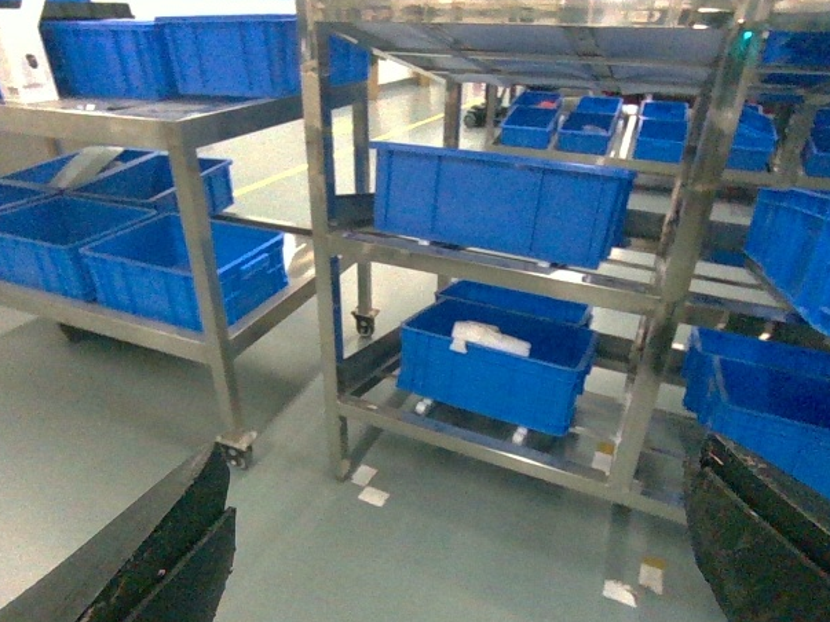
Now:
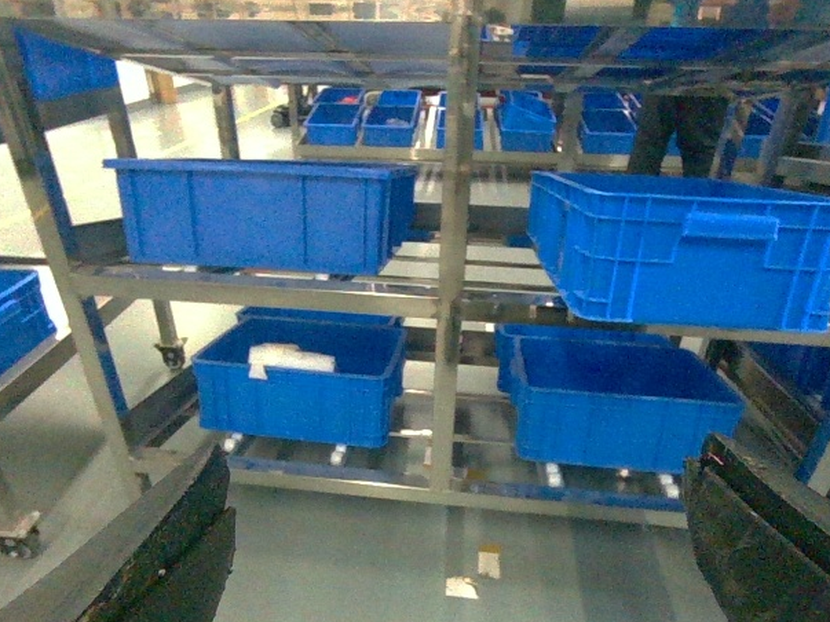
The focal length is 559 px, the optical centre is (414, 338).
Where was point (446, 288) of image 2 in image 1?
[670, 288]
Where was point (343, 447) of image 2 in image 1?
[525, 430]
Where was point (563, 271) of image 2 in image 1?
[805, 288]
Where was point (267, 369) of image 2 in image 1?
[468, 344]
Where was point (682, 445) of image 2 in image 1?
out of view
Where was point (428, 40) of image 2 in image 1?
[691, 46]
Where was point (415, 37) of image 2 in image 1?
[678, 43]
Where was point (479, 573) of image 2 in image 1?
[640, 583]
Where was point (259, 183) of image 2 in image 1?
[501, 172]
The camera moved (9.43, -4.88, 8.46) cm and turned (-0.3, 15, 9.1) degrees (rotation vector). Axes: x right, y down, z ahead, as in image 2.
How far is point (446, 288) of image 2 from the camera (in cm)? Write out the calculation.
In image 1: (670, 288)
Lens distortion: small
Corrected for the turn = (670, 288) rotated by (0.3, -15, -9.1) degrees = (499, 263)
Disparity in x = 499 - 446 = 53 px
Pixels from centre = 499 - 414 = 85 px
Depth = (focal length × move right - pixels from centre × move ahead) / disparity = (559 × 9.43 - 85 × 8.46) / 53 = (5271.37 - 719.1) / 53 = 4552.27 / 53 = 85.9 cm
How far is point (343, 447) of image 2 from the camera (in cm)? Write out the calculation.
In image 1: (525, 430)
Lens distortion: small
Corrected for the turn = (525, 430) rotated by (0.3, -15, -9.1) degrees = (390, 418)
Disparity in x = 390 - 343 = 47 px
Pixels from centre = 390 - 414 = -24 px
Depth = (focal length × move right - pixels from centre × move ahead) / disparity = (559 × 9.43 - (-24) × 8.46) / 47 = (5271.37 - (-203.04)) / 47 = 5474.41 / 47 = 116.5 cm
